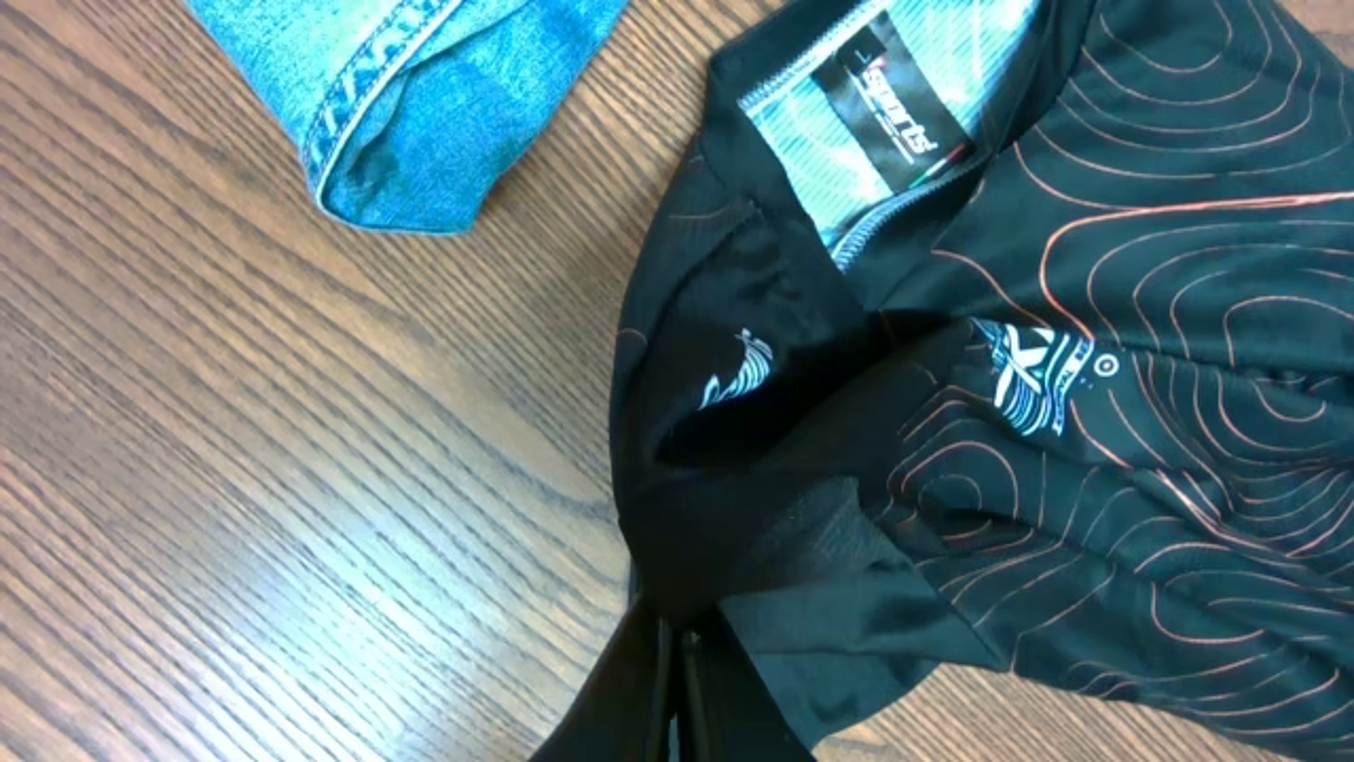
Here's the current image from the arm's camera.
Question: With the black garment seen at (1022, 477) as the reference, is the light-blue garment seen at (411, 87) to its left or right in the image?
Answer: left

Question: if the fingers only open to 6.7 cm, is the black tag too wide for them?
Answer: no

Question: In the photo, does the light-blue garment seen at (411, 87) lie right or left of the black tag?
Answer: left

Question: Moving the black garment seen at (1022, 477) toward the light-blue garment seen at (411, 87): up or down, as seen in the picture?
Answer: up

Question: Taking the black garment seen at (1022, 477) as the starting point, is the black tag up or down in the frame?
Answer: up

